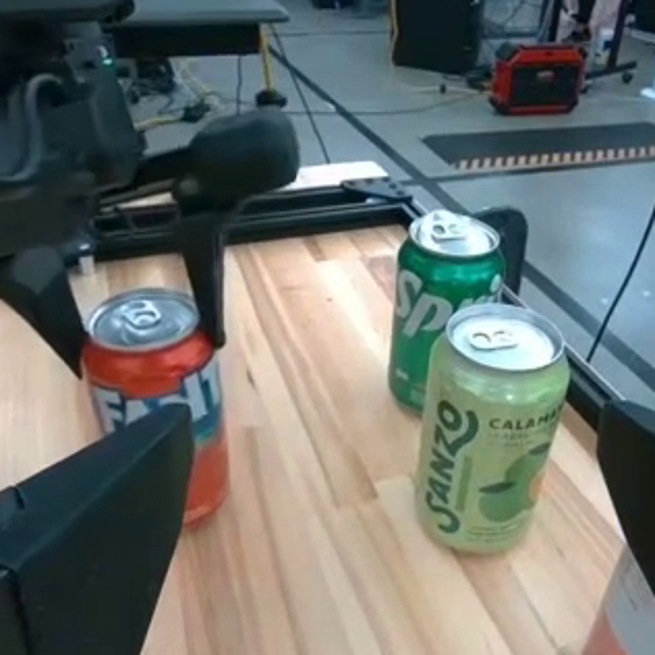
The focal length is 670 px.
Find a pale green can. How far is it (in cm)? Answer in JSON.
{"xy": [490, 432], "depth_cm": 30.4}
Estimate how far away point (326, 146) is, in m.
3.30
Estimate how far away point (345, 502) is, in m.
0.38
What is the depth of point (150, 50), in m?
0.97
